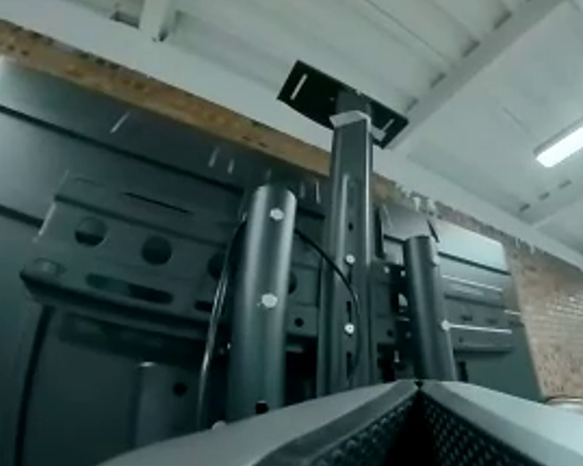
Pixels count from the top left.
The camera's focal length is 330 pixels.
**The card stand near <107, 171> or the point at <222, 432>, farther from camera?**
I'd need a view that shows the card stand, and this one doesn't.

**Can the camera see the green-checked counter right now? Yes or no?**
no

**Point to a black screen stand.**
<347, 256>

